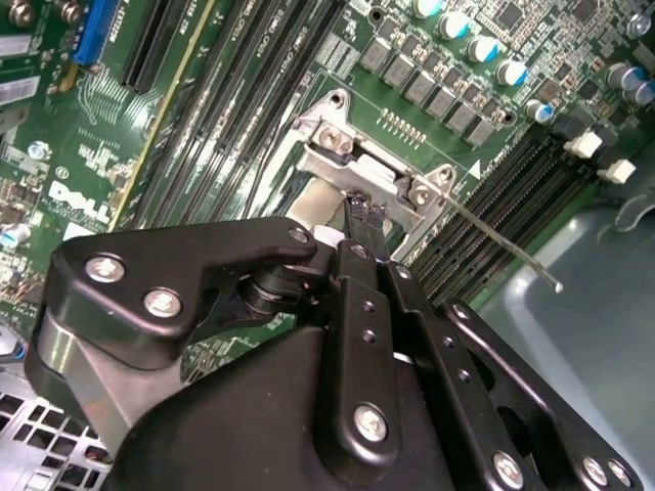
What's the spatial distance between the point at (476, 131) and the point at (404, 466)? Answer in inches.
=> 5.1 inches
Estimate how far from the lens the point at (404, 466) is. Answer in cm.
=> 6.7 centimetres
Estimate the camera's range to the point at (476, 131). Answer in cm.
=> 15.8 centimetres
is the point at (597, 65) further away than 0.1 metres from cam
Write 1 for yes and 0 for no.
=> 1
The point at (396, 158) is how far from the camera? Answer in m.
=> 0.170 metres
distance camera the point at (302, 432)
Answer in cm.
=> 6.5 centimetres
